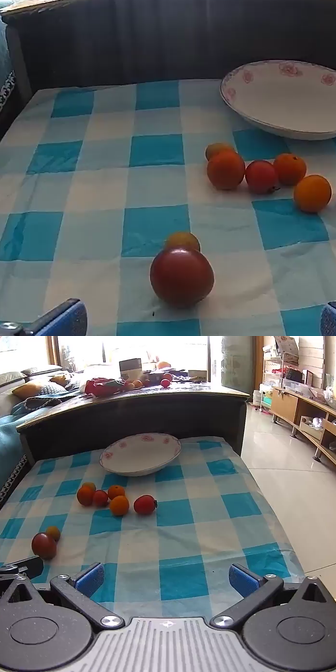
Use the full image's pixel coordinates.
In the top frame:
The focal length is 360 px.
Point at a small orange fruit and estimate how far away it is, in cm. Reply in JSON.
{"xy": [183, 241], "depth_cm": 24.7}
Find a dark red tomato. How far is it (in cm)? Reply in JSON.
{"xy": [182, 278], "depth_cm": 21.4}
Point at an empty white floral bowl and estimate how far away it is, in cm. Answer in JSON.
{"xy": [297, 99], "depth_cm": 41.0}
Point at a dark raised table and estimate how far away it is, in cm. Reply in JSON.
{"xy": [225, 10], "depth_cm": 37.9}
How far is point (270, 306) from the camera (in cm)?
23.4
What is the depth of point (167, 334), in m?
0.219
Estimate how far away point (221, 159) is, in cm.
30.1
